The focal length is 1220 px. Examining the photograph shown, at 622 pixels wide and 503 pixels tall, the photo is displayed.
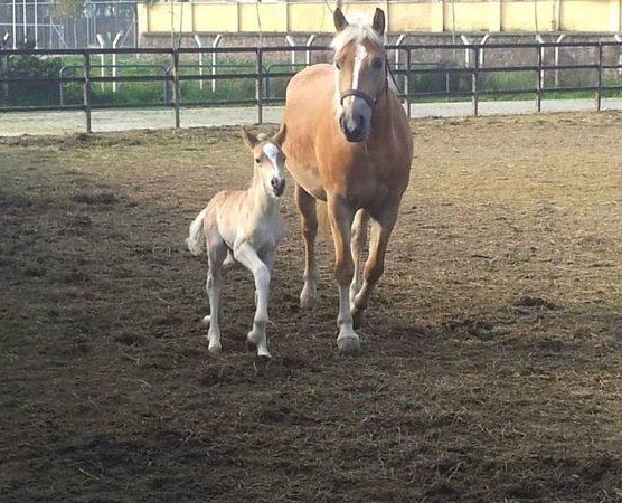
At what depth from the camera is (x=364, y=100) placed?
6451mm

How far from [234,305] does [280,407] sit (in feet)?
7.21

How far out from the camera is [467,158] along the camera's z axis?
15.7 metres

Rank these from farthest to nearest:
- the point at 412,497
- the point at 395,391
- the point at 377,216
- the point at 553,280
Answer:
1. the point at 553,280
2. the point at 377,216
3. the point at 395,391
4. the point at 412,497

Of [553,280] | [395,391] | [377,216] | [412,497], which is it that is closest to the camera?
[412,497]

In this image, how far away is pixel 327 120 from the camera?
719 centimetres

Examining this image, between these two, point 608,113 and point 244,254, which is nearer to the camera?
point 244,254

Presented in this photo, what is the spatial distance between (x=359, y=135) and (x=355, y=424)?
1.75 metres

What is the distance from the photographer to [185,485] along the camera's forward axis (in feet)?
14.8

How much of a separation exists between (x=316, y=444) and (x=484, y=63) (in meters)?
31.4

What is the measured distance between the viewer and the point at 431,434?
5043 millimetres

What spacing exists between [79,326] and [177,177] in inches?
275

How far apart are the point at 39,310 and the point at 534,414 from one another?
10.8ft

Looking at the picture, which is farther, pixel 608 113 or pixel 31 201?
pixel 608 113

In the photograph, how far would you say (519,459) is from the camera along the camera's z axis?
4.74 meters

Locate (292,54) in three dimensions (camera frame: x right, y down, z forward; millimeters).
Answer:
(-592, -6334, 38961)

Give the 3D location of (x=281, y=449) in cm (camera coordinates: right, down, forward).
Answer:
(-12, 80, 489)

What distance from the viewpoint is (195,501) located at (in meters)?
4.36

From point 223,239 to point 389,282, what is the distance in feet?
6.51

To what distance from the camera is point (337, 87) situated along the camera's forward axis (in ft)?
22.0

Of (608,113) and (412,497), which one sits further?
(608,113)

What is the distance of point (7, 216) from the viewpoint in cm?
1088

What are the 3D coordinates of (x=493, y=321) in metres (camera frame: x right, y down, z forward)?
(1.07, 0.41, 7.13)
